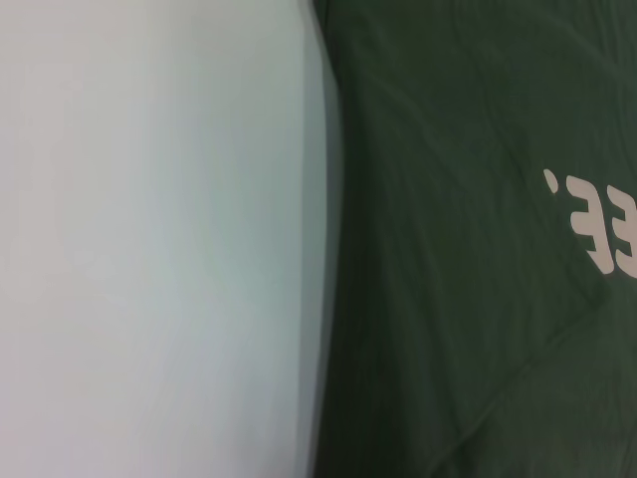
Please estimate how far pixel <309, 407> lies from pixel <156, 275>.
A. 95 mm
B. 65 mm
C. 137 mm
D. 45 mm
B. 65 mm
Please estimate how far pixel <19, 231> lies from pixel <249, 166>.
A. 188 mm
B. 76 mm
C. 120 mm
B. 76 mm
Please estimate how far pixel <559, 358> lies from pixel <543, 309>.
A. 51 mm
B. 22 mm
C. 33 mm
B. 22 mm
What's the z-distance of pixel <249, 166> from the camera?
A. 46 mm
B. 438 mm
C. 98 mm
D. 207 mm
D. 207 mm
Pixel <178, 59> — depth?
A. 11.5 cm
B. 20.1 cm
B. 20.1 cm
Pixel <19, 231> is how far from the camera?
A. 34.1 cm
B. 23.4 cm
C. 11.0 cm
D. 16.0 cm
D. 16.0 cm
